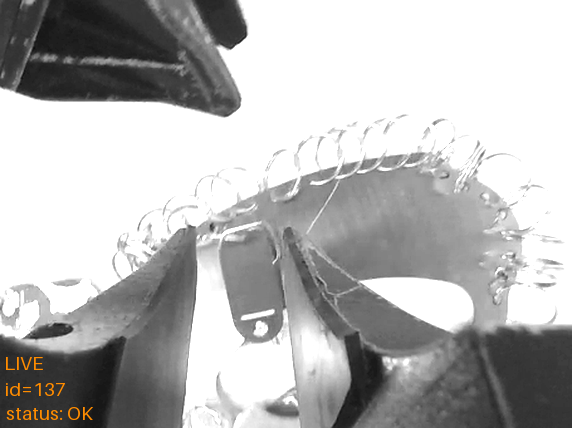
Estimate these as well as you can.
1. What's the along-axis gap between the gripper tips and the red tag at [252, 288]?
~14 mm
